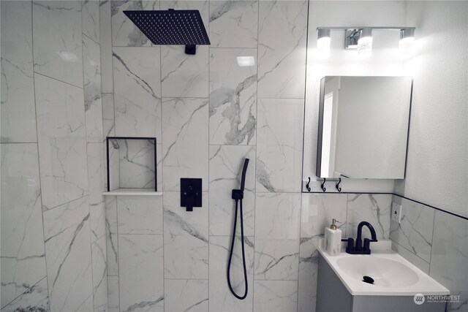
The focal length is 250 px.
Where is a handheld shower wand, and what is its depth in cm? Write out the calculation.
Position in the image: (239, 202)
Endpoints: (236, 297), (246, 158)
Apparent size = √((246 − 236)² + (297 − 158)²) = 139 px
Real size ≈ 79.6 cm
Distance from the camera = focal length × real size ÷ apparent size = 250 × 79.6 ÷ 139 = 143.2 cm
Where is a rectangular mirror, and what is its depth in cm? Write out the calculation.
Position in the image: (363, 126)
Endpoints: (351, 177), (375, 77)
Apparent size = √((375 − 351)² + (177 − 77)²) = 103 px
Real size ≈ 59.9 cm
Distance from the camera = focal length × real size ÷ apparent size = 250 × 59.9 ÷ 103 = 145.4 cm
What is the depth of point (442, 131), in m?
1.186
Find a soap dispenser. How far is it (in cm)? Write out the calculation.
Position in the image: (333, 239)
Endpoints: (333, 219), (333, 255)
Apparent size = 255 − 219 = 36 px
Real size ≈ 20.1 cm
Distance from the camera = focal length × real size ÷ apparent size = 250 × 20.1 ÷ 36 = 139.6 cm
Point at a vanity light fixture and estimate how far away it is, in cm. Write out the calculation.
Position in the image: (362, 39)
Endpoints: (316, 41), (414, 38)
Apparent size = √((414 − 316)² + (41 − 38)²) = 98 px
Real size ≈ 54.0 cm
Distance from the camera = focal length × real size ÷ apparent size = 250 × 54.0 ÷ 98 = 137.8 cm
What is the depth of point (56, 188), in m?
1.128
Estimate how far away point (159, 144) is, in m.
1.442
